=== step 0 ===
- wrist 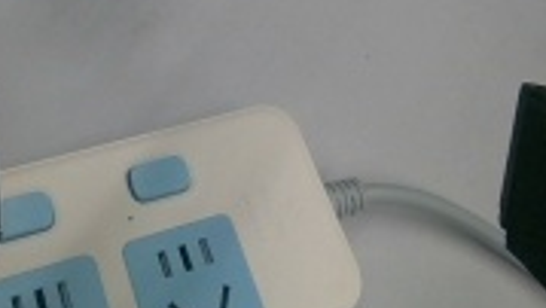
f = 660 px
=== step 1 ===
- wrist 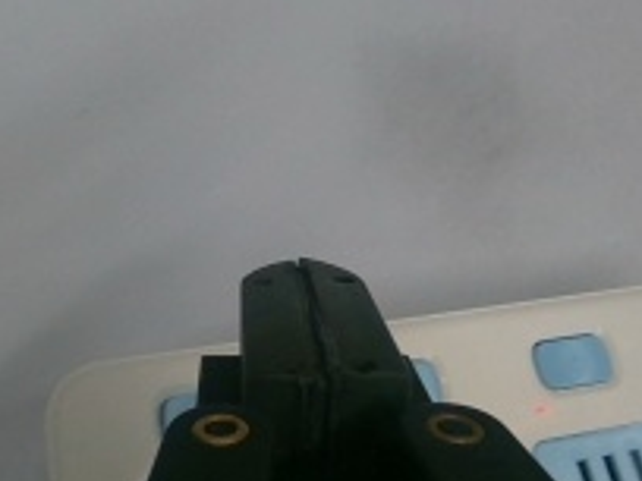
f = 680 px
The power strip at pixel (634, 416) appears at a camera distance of six inches.
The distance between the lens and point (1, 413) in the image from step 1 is six inches.
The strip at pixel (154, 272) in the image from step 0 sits seven inches from the camera.
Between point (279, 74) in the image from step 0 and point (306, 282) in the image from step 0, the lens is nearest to point (306, 282) in the image from step 0.
